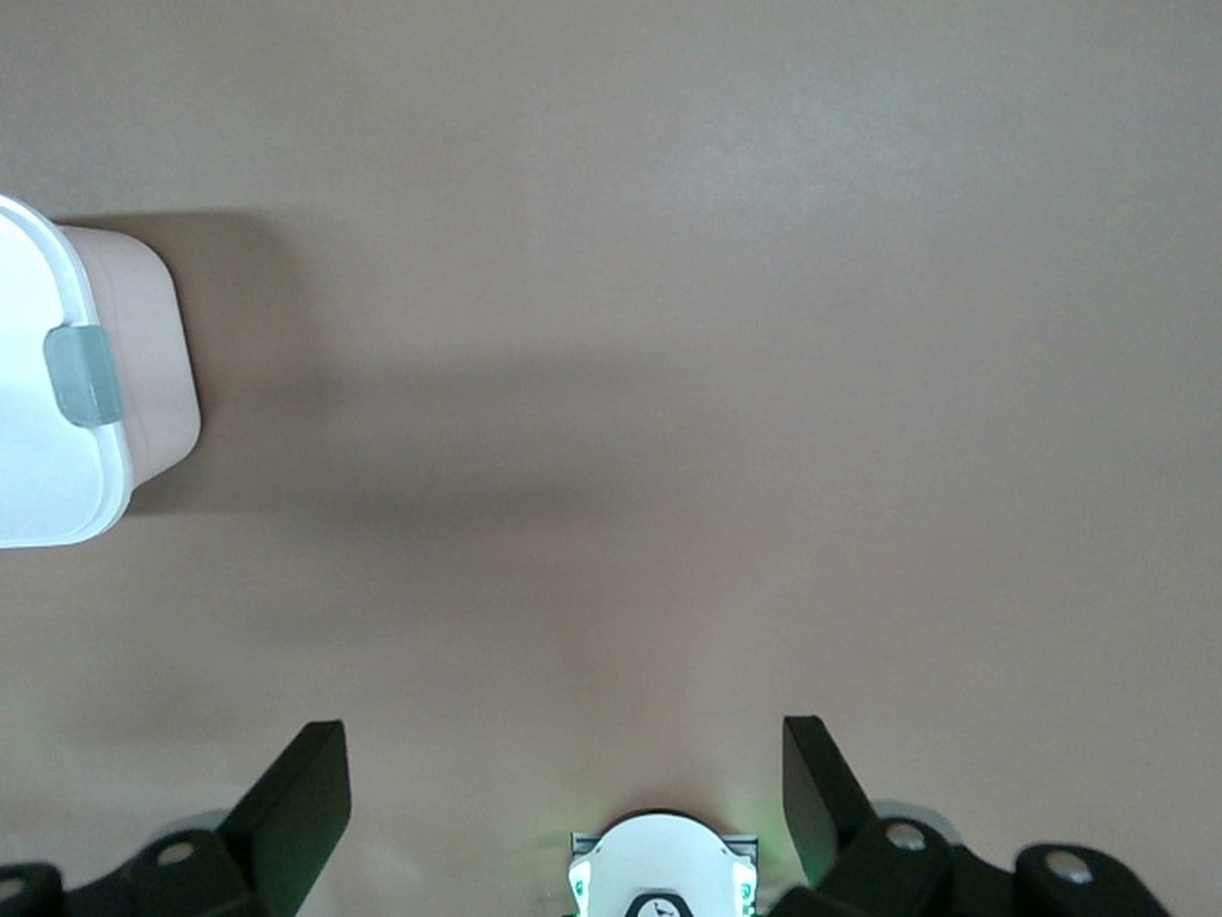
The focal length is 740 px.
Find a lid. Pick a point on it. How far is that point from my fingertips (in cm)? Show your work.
Where the fingertips would meet: at (567, 730), depth ≈ 16.4 cm
Lid: at (65, 463), depth ≈ 49.2 cm
Forward = object depth − fingertip depth = 49.2 − 16.4 = 32.8 cm
Right of the fingertips ≈ -35.9 cm
Down from the fingertips ≈ -5.9 cm
Total distance = √(forward² + right² + down²) = √(32.8² + (-35.9)² + (-5.9)²) = 49.0 cm
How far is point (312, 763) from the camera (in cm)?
13.2
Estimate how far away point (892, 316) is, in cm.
58.1
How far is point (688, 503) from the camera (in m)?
0.64
